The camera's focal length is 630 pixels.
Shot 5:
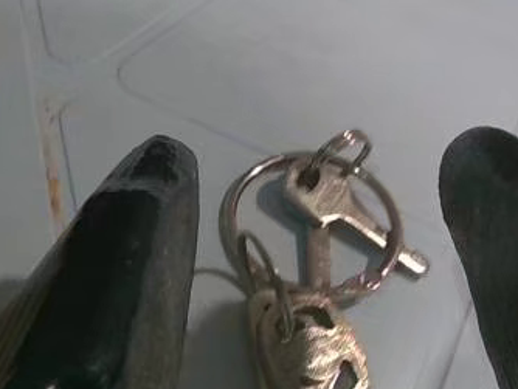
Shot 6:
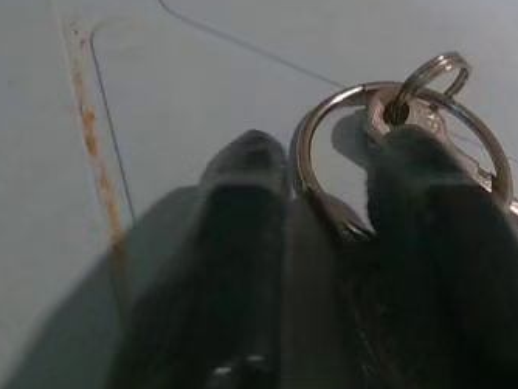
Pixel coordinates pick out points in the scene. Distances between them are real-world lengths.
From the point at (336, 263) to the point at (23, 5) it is 3.4 inches.
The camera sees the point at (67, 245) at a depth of 3.9 inches.
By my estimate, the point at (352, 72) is 5.3 inches from the camera.
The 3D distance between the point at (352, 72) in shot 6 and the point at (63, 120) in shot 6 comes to 2.4 inches.
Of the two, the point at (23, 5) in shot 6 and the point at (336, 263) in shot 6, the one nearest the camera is the point at (336, 263) in shot 6.
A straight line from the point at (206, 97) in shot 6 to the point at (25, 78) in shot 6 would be 1.4 inches long.
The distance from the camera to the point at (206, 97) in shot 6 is 4.8 inches.
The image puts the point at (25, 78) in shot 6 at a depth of 4.7 inches.
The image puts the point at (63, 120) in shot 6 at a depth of 4.5 inches.
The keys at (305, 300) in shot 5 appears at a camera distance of 5.0 inches.
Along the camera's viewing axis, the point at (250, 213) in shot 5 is 5.6 inches out.
